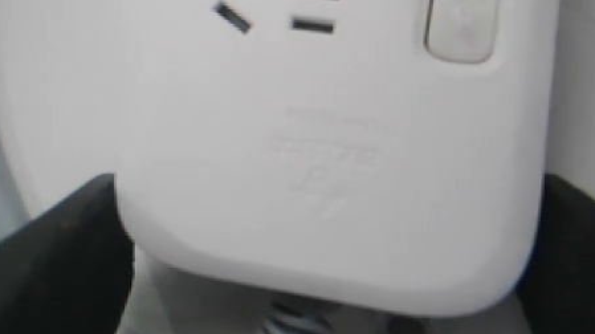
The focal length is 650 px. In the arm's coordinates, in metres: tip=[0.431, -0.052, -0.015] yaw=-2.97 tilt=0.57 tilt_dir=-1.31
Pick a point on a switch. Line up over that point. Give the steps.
Switch: at (461, 11)
Going straight down, the gripper lands at: (332, 249)
Offset right in the picture ≈ 0.021 m
Offset up in the picture ≈ 0.036 m
Picture right, in the arm's axes = (cos(yaw), sin(yaw)) = (cos(-2.97), sin(-2.97)) = (-0.985, -0.171)
Picture up, in the arm's axes = (-sin(yaw), cos(yaw)) = (0.171, -0.985)
Move = offset right × picture right + offset up × picture up = 0.021 × (-0.985, -0.171) + 0.036 × (0.171, -0.985) = (-0.015, -0.039) m
Target = tip + move = (0.431, -0.052) + (-0.015, -0.039) = (0.416, -0.091) m
Distance to move = √((-0.015)² + (-0.039)²) = 0.042 m
Lined up already (within 0.02 m)? 0.042 ≥ 0.02, so no
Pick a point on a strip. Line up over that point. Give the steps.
Strip: at (341, 131)
Going straight down, the gripper lands at: (332, 249)
Offset right in the picture ≈ 0.003 m
Offset up in the picture ≈ 0.018 m
Picture right, in the arm's axes = (cos(yaw), sin(yaw)) = (cos(-2.97), sin(-2.97)) = (-0.985, -0.171)
Picture up, in the arm's axes = (-sin(yaw), cos(yaw)) = (0.171, -0.985)
Move = offset right × picture right + offset up × picture up = 0.003 × (-0.985, -0.171) + 0.018 × (0.171, -0.985) = (0.000, -0.018) m
Target = tip + move = (0.431, -0.052) + (0.000, -0.018) = (0.431, -0.070) m
Distance to move = √(0.000² + (-0.018)²) = 0.018 m
Lined up already (within 0.02 m)? 0.018 < 0.02, so yes
